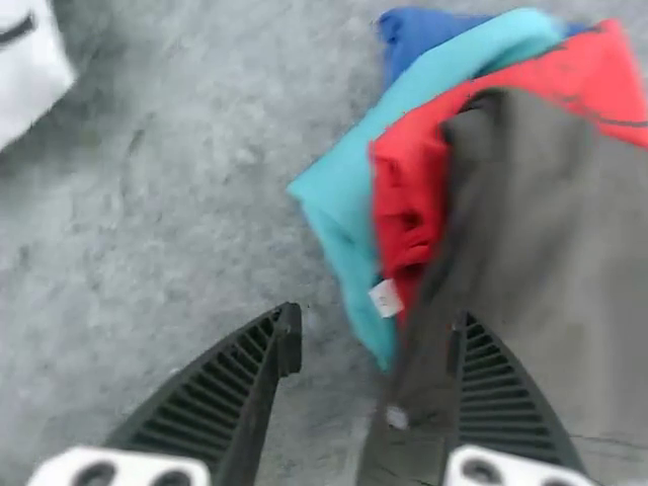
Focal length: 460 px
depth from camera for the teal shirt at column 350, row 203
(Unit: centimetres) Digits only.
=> 21.2
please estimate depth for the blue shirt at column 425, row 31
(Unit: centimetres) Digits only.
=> 20.6
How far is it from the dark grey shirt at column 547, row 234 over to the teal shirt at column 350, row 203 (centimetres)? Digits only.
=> 9.2
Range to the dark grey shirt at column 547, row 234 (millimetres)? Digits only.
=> 144
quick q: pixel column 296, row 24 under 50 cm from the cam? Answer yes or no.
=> Yes
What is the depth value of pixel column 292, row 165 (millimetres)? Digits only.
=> 230
